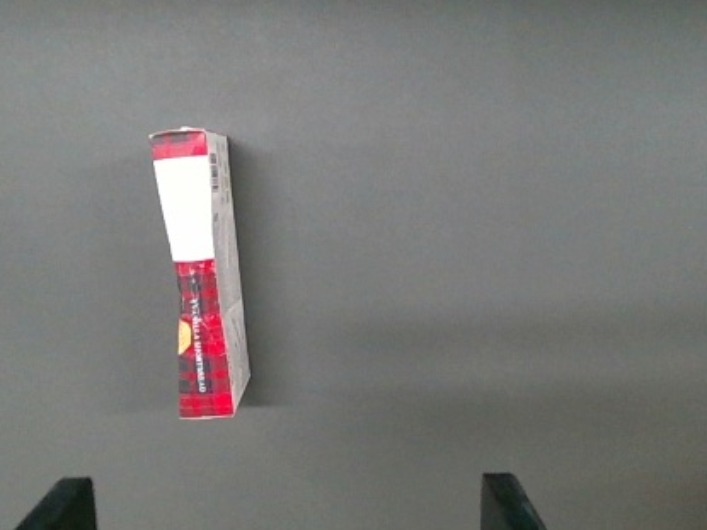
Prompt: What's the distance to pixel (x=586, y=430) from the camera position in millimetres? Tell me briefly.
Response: Roughly 571mm from the viewpoint.

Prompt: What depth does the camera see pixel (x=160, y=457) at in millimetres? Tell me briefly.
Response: Looks like 561mm.

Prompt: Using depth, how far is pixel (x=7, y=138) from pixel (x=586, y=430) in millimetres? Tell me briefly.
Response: 534mm or so.

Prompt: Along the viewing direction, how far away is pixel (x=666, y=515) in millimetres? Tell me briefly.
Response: Estimated at 589mm.

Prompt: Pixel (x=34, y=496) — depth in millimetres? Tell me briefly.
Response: 578mm or so.

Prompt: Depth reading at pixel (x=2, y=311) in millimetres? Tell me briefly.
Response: Estimated at 534mm.

